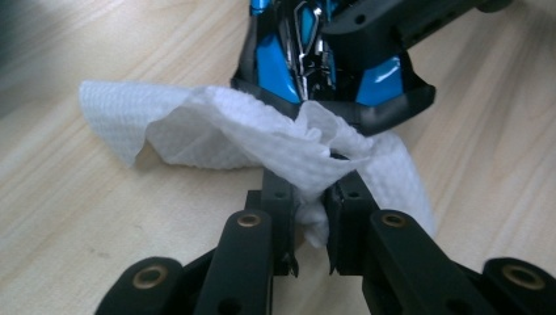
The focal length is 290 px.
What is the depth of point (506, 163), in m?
0.126
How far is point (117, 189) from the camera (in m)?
0.111
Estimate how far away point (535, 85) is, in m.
0.144
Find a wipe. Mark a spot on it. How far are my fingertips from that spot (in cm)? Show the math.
Where the fingertips would meet: at (302, 176), depth ≈ 11.4 cm
Wipe: at (228, 133), depth ≈ 7.5 cm
Forward = object depth − fingertip depth = 7.5 − 11.4 = -3.9 cm
Right of the fingertips ≈ -2.3 cm
Down from the fingertips ≈ -1.4 cm
Straight-line distance = √(forward² + right² + down²) = √((-3.9)² + (-2.3)² + (-1.4)²) = 4.7 cm
